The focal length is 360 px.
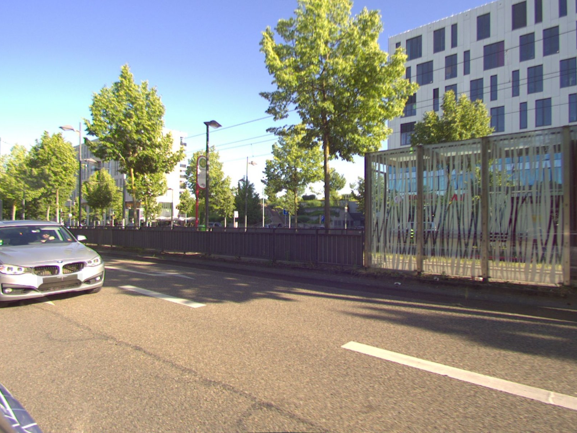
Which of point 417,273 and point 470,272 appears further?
point 417,273

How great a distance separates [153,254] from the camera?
44.5 ft

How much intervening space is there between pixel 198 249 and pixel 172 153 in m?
5.49

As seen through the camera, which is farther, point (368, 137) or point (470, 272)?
point (368, 137)

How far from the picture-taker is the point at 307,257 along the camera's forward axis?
919cm

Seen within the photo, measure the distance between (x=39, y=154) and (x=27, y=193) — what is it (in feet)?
33.6

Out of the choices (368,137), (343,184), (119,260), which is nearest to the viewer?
(368,137)

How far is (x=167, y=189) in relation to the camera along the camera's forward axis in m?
38.0

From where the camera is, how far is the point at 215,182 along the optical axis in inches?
1195

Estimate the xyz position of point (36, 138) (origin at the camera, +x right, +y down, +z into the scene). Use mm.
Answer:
(-15204, -4605, 21576)

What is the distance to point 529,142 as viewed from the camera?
753 cm

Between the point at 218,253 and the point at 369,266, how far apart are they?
5238mm

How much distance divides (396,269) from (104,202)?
4165 cm

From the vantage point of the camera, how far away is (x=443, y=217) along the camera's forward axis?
7198 millimetres

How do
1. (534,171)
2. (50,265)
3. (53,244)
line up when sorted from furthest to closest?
1. (53,244)
2. (50,265)
3. (534,171)

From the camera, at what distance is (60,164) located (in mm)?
21521

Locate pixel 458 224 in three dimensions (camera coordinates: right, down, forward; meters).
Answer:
(3.27, 0.16, 6.95)

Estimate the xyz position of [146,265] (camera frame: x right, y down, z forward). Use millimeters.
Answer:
(-4610, 1561, 11658)

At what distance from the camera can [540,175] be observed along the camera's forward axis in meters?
6.11

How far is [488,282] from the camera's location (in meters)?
6.54

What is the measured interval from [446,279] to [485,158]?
7.56 feet

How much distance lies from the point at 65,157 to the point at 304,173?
14565 mm

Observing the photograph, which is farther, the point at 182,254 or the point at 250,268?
the point at 182,254
